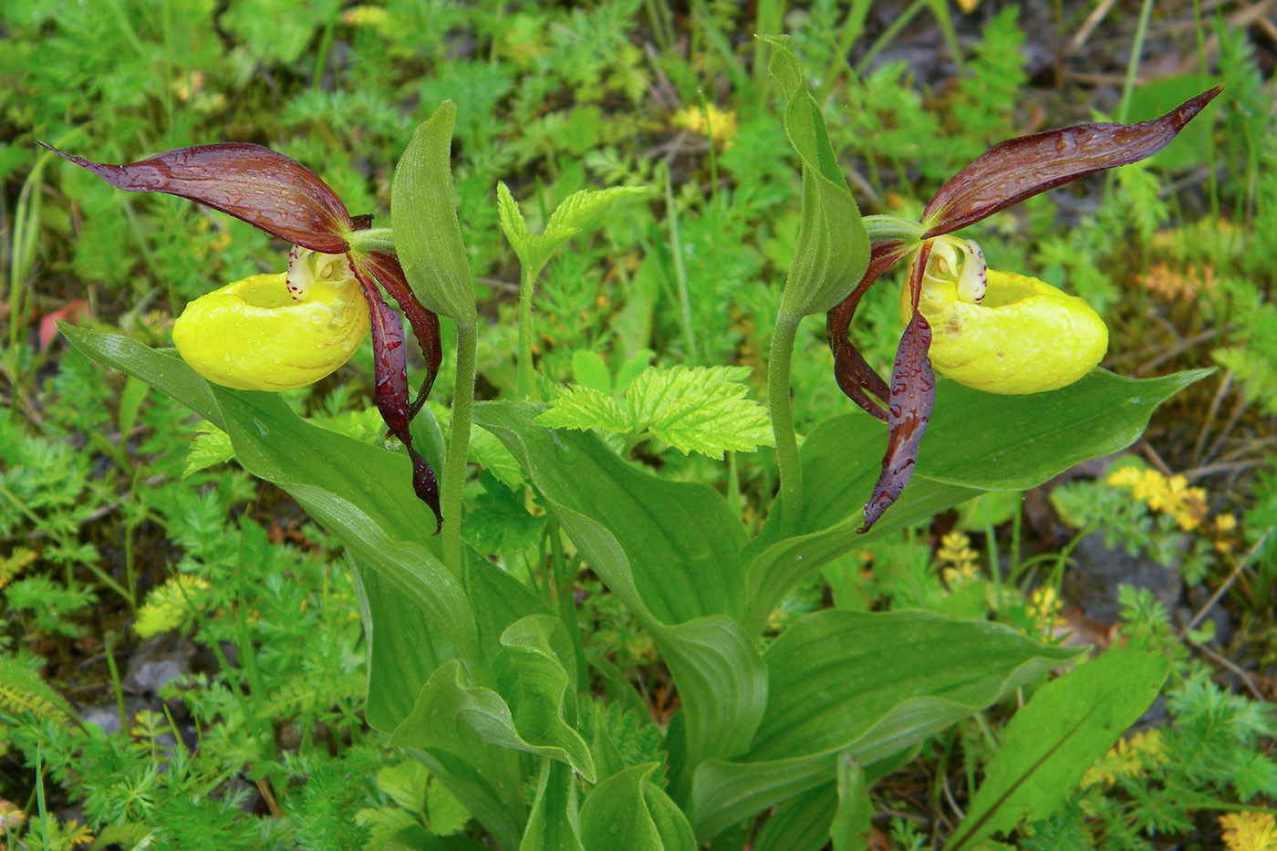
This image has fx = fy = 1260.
Measure the width of the yellow slipper-shaped pouch at (1011, 332) from the image. In centimeters, please. A rough figure will do. Answer: 2 cm
How far is the yellow lady's slipper orchid at (974, 296) from where the picture was taken, in centimeters? A rough figure will do. Answer: 22 cm
In three-dimensional space, how far apart are the green orchid leaf at (945, 465) and the yellow lady's slipper orchid at (974, 296), in centimeters? A rough figure will do. Answer: 3 cm
Could you estimate how far the dark red sepal at (240, 188) is from the camera, in centimeters? A rough figure will do. Answer: 20 cm
Please, the length of the yellow slipper-shaped pouch at (1011, 332), in centimeters? A rough figure will do. Answer: 4 cm
